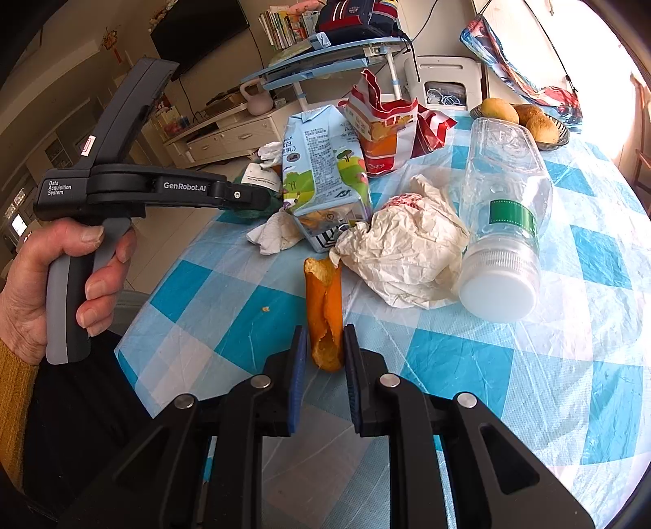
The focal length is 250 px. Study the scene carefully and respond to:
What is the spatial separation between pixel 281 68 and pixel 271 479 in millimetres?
1363

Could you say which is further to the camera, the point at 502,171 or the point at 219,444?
the point at 502,171

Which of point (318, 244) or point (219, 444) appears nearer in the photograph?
point (219, 444)

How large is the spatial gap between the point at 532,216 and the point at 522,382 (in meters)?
0.080

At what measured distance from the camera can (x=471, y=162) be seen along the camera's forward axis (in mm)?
121

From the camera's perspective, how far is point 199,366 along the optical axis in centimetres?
13.9

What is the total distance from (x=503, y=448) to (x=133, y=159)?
537.4cm

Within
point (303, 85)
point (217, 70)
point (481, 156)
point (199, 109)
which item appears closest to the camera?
point (481, 156)

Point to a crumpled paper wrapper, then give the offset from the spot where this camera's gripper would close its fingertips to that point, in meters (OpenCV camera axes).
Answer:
(407, 252), offset (0.039, -0.047, -0.011)

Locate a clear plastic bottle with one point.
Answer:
[504, 211]

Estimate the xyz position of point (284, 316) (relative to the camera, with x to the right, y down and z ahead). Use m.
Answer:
(-0.025, 0.027, 0.149)

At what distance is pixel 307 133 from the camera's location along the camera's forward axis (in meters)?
0.183

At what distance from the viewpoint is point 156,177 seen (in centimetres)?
10.2

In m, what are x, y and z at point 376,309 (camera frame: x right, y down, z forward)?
(0.028, 0.020, 0.134)

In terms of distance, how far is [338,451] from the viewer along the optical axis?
3.58 inches

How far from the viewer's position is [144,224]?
1.694 m

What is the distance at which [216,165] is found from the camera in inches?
75.53

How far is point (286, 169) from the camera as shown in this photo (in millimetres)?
176

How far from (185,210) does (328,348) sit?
68.80 inches
